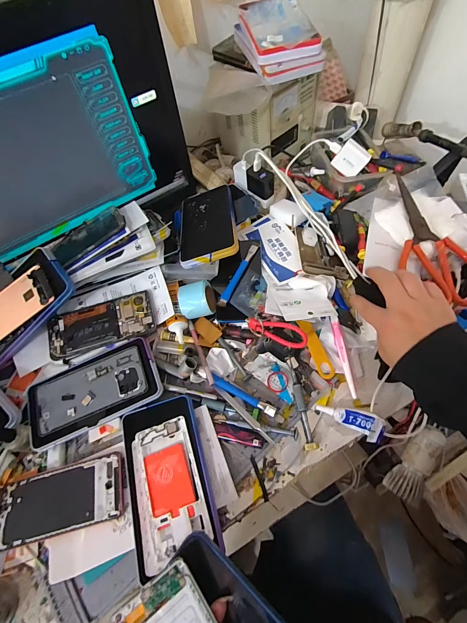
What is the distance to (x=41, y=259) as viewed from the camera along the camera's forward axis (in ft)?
1.440

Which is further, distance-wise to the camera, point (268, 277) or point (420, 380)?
point (268, 277)

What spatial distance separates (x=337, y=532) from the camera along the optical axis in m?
0.541

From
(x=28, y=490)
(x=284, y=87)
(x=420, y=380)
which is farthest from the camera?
(x=284, y=87)

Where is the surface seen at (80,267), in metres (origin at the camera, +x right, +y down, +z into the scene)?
(-0.242, -0.070, 0.450)

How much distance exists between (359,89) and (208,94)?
1.347 feet

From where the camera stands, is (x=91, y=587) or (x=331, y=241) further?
(x=331, y=241)

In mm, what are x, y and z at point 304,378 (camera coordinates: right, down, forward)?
(101, 96, 406)

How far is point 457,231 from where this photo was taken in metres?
0.411

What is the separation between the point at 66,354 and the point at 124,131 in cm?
34.7

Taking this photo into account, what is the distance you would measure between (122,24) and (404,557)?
1405 mm

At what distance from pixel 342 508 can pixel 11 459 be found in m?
0.580

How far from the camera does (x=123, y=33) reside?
0.343 m

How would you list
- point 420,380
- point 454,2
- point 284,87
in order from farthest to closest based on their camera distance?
1. point 454,2
2. point 284,87
3. point 420,380

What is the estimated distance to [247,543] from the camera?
50.3cm

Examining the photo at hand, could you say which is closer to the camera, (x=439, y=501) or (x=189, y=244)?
(x=189, y=244)

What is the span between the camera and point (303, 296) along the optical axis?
43.7cm

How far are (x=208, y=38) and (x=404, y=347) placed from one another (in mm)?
698

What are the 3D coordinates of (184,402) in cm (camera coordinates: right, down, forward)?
(-6.7, 12.4, 39.0)

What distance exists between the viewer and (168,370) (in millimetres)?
432

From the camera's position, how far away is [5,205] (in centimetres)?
51.2

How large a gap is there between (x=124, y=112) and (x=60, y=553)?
0.579 meters

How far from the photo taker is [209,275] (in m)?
0.515
